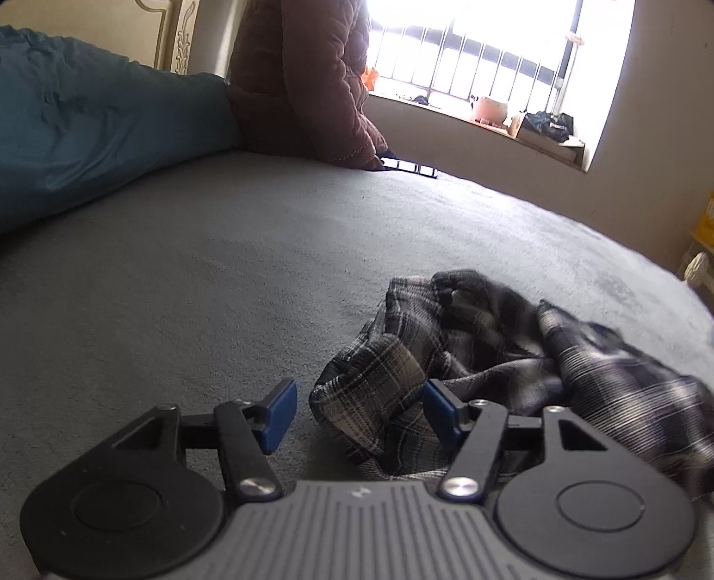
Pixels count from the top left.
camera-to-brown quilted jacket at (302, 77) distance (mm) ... 605
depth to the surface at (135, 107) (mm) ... 400
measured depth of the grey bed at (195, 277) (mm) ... 284
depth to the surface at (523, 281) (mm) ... 404
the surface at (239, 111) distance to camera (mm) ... 677
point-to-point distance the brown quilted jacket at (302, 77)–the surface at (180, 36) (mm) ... 603
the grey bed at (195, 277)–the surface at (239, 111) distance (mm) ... 575
